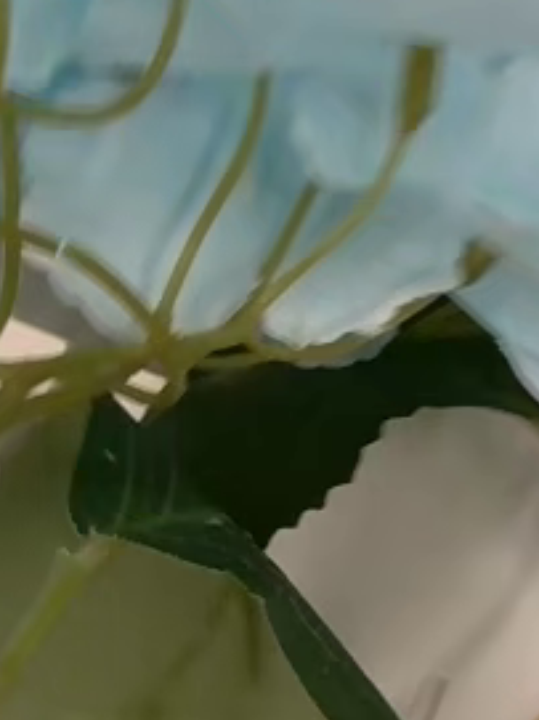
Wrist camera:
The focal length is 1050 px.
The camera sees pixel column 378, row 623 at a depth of 224 mm.
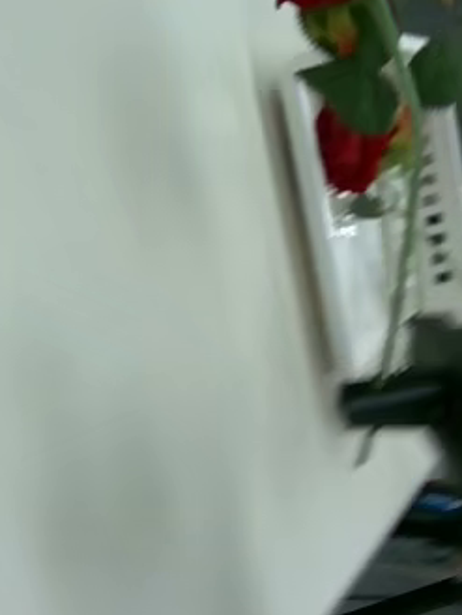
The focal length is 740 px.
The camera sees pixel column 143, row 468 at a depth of 509 mm.
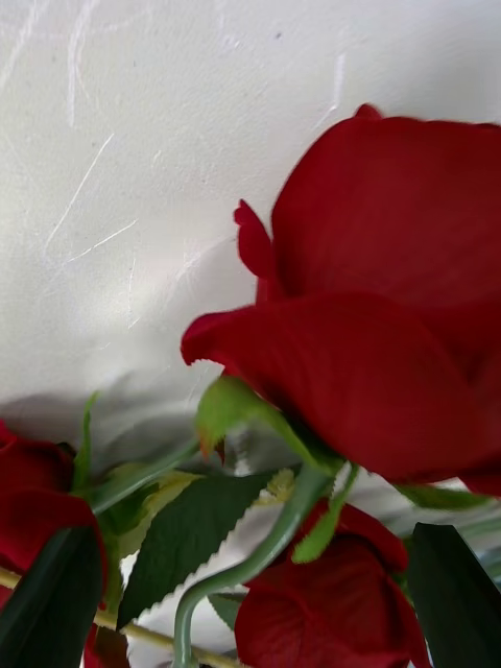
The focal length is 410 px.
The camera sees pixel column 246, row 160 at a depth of 101 mm.
